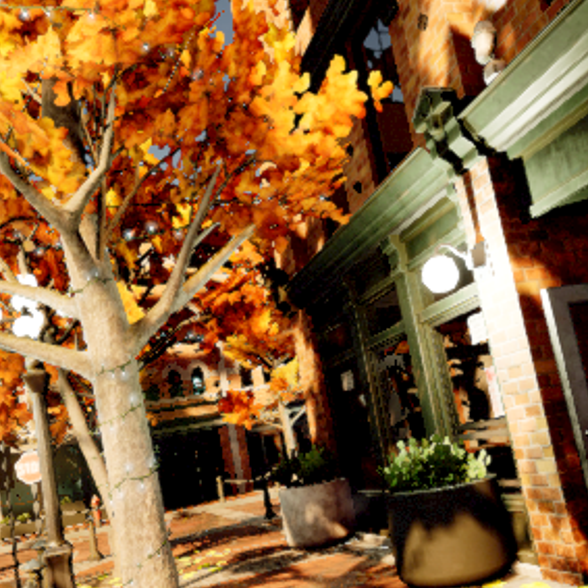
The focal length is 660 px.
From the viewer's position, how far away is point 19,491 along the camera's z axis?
24.3 m

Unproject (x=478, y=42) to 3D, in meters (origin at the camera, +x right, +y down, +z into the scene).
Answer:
(1.39, -1.86, 5.18)

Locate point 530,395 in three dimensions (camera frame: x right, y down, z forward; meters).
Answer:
(1.90, 0.84, 5.28)

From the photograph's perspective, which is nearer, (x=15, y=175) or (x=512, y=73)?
(x=15, y=175)

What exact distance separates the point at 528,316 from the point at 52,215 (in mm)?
3628

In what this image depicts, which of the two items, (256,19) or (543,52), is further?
(543,52)

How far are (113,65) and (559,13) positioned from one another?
285cm

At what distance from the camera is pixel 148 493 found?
4.21 metres

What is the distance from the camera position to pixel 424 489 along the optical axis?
584 centimetres

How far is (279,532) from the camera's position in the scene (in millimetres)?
11527

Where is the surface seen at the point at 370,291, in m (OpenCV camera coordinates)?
(0.95, 0.01, 8.23)

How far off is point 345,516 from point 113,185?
228 inches

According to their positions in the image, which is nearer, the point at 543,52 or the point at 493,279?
the point at 543,52

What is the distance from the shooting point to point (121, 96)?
3.61 metres

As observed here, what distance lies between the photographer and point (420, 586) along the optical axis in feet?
17.8

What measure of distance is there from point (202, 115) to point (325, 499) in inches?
250

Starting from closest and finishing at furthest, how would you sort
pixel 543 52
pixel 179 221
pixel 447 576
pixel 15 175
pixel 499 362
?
pixel 15 175 < pixel 543 52 < pixel 447 576 < pixel 499 362 < pixel 179 221

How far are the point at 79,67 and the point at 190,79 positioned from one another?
331 inches

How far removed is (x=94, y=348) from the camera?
4401 mm

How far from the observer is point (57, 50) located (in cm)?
325

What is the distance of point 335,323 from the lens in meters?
9.60

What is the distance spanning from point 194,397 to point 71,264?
2314cm

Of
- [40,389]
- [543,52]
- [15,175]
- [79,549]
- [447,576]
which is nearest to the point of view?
[15,175]
